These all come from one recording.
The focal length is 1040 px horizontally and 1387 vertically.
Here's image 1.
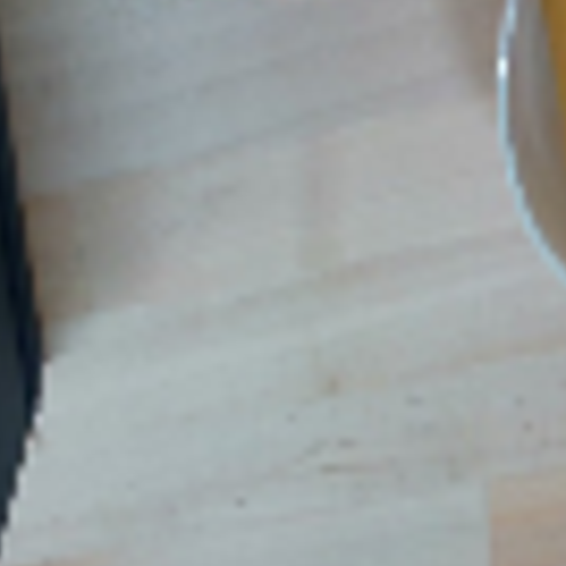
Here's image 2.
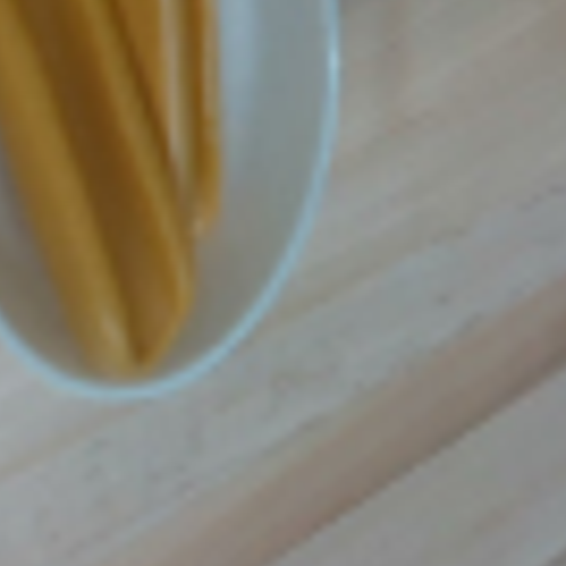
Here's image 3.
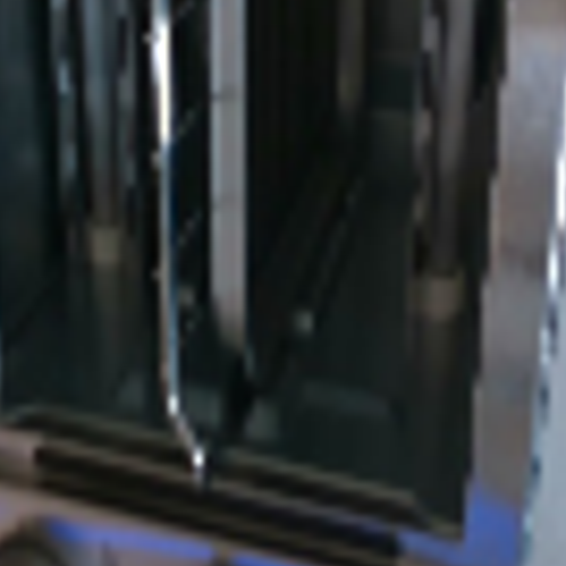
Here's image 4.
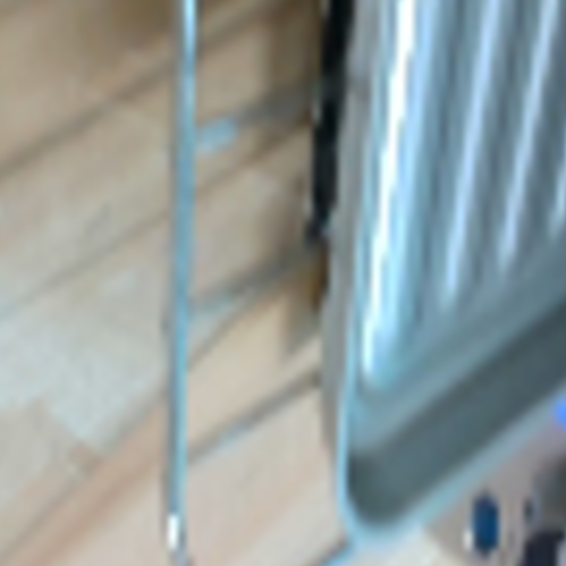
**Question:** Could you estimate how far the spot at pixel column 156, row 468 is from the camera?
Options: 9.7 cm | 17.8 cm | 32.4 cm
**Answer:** 32.4 cm

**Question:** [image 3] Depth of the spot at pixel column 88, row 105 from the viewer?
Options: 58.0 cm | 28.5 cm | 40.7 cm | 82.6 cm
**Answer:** 40.7 cm

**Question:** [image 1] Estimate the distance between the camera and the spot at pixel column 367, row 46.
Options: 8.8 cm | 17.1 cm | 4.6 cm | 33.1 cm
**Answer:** 33.1 cm

